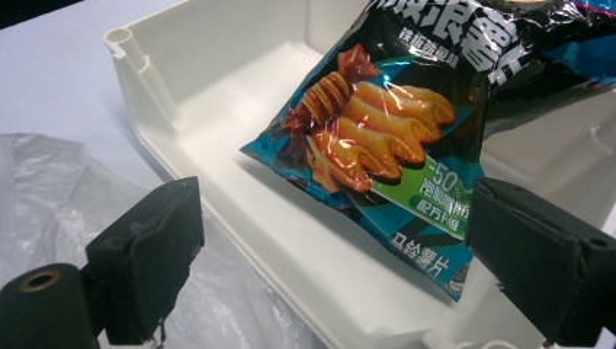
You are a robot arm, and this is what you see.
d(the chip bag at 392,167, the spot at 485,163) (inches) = 5.0
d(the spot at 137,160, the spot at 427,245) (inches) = 8.9
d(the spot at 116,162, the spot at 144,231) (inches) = 8.8
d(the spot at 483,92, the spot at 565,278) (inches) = 4.2
